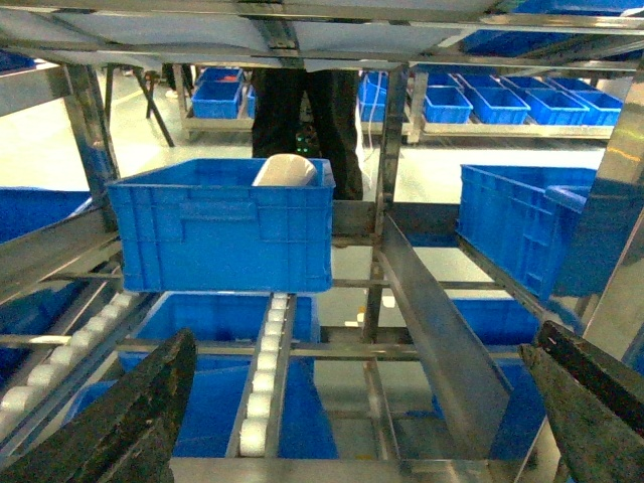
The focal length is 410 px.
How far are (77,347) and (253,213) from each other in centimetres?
26.7

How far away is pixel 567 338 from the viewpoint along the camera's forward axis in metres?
0.089

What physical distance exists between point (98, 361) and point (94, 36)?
410 mm

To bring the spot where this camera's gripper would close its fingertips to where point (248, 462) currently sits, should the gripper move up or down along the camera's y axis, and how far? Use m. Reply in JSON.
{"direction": "down", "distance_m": 0.148}

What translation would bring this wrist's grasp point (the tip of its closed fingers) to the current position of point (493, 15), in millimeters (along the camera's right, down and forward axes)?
(141, -242, 271)

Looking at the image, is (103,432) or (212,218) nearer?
(103,432)

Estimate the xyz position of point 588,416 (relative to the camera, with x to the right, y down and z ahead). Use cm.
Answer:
(5.2, 3.3, 8.3)

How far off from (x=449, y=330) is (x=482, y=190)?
1.470 feet

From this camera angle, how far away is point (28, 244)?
2.214 feet

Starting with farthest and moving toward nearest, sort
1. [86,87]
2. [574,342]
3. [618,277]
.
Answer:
1. [86,87]
2. [618,277]
3. [574,342]

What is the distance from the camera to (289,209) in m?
0.562

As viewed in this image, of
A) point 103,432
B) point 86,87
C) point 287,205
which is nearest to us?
point 103,432

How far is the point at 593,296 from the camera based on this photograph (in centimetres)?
22.7

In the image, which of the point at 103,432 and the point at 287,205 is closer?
the point at 103,432

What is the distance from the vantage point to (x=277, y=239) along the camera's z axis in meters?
0.581

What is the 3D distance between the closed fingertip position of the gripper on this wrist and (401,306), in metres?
0.612

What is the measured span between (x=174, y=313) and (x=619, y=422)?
1.158 meters

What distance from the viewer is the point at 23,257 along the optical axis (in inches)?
26.15

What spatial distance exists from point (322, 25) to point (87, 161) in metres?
0.730

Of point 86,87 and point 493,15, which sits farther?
point 86,87

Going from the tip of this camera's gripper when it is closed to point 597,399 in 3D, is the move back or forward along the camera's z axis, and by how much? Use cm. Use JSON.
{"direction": "back", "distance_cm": 2.0}

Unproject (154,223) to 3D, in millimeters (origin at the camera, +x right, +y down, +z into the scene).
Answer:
(-248, -41, 572)

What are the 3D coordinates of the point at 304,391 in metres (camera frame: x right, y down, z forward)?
(-0.052, 0.272, 0.797)

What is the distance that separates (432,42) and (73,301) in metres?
0.929

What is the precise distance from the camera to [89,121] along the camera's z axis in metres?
0.857

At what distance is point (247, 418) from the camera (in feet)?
1.264

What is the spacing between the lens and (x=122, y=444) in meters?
0.070
